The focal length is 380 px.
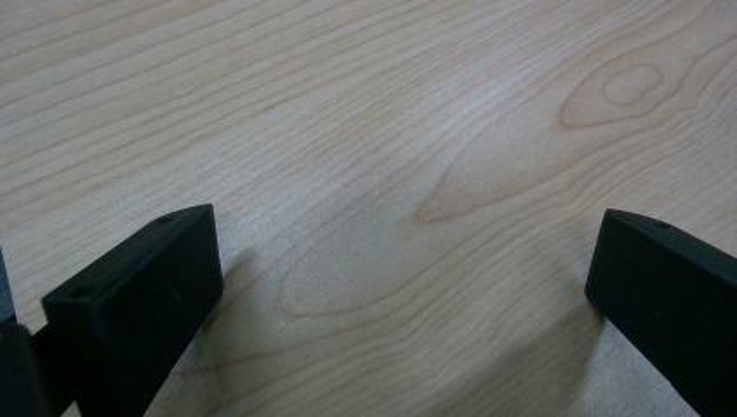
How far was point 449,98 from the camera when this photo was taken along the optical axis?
0.122m

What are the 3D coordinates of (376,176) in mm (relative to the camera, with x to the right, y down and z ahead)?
(3, -9, 110)

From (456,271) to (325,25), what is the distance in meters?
0.099

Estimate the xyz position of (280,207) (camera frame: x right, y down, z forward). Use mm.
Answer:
(-24, 0, 106)

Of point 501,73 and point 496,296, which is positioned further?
point 501,73

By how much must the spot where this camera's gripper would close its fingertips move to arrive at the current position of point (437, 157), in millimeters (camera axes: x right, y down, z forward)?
(10, -22, 0)

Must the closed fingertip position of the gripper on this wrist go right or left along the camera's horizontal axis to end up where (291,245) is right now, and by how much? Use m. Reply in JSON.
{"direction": "left", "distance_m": 0.031}

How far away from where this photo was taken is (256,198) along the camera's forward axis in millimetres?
107

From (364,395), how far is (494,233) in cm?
5.3

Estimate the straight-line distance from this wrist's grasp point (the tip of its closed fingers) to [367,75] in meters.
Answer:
0.054

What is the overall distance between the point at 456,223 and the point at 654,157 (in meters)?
0.066

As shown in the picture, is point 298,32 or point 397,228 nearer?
point 397,228

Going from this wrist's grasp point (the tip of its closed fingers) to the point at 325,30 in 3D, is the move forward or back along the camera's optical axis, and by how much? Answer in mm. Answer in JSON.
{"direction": "forward", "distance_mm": 22}

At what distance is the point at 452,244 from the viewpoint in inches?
3.99

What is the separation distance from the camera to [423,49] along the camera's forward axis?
131 mm

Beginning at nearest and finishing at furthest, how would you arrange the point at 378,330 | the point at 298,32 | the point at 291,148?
the point at 378,330, the point at 291,148, the point at 298,32

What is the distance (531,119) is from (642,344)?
2.82 inches

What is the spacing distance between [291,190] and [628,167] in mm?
100

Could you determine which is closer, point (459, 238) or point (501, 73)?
point (459, 238)

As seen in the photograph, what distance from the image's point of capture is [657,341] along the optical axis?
0.070 m

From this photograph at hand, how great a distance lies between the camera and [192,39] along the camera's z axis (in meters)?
0.133

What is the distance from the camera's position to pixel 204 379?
8.7cm

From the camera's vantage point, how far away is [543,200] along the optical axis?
0.351 ft

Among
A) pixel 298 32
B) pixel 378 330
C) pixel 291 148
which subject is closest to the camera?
pixel 378 330

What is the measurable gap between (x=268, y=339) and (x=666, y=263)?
8.4 centimetres

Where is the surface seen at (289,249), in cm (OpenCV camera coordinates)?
(-2.1, 1.1, 10.1)

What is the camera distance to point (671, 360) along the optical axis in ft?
0.221
